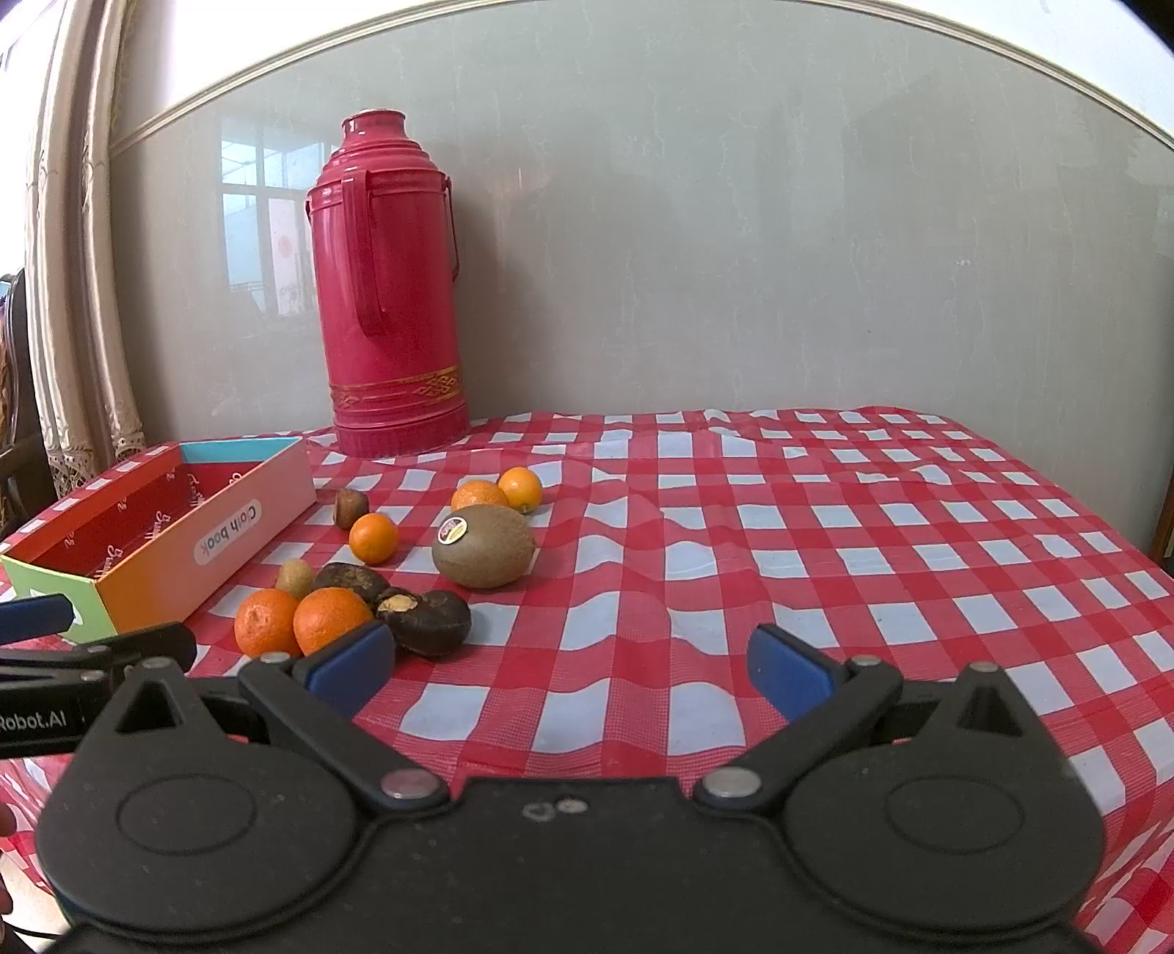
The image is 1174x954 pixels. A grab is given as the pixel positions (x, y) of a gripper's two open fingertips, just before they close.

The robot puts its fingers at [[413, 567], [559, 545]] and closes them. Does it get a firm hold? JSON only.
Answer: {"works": true}

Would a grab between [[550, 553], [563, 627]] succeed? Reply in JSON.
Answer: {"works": false, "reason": "slips"}

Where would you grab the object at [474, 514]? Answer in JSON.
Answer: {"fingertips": [[418, 567], [559, 566]]}

